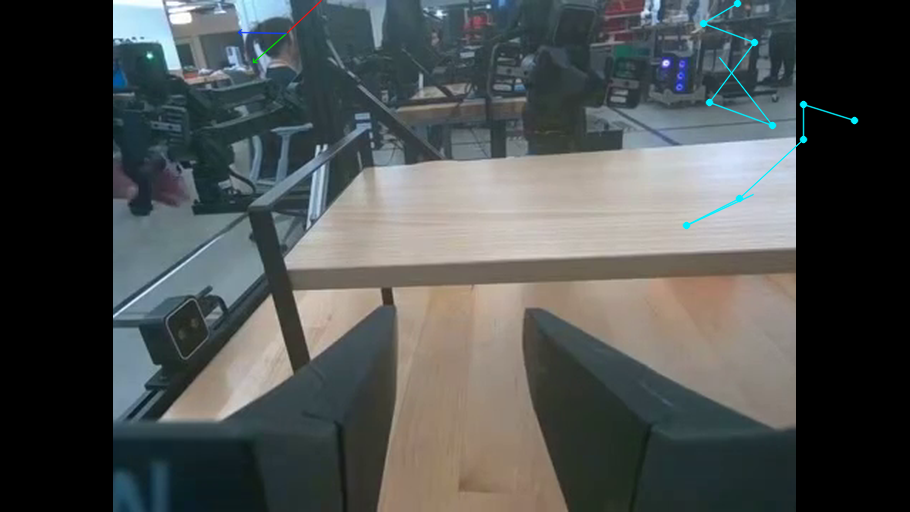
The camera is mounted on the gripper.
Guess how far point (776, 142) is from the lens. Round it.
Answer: 14 inches.
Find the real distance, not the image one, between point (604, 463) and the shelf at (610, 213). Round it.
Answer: 8 inches.
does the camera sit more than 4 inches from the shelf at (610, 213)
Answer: Yes.
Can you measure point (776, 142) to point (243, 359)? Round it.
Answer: 18 inches.
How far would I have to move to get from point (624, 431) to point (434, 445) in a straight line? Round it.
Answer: 10 inches.
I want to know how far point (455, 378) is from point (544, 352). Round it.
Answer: 11 inches.
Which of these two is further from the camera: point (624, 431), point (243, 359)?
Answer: Point (243, 359).
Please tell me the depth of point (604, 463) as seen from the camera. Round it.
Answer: 3 inches.
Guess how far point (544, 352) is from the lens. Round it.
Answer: 4 inches.
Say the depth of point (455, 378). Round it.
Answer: 14 inches.
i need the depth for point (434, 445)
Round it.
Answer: 12 inches.
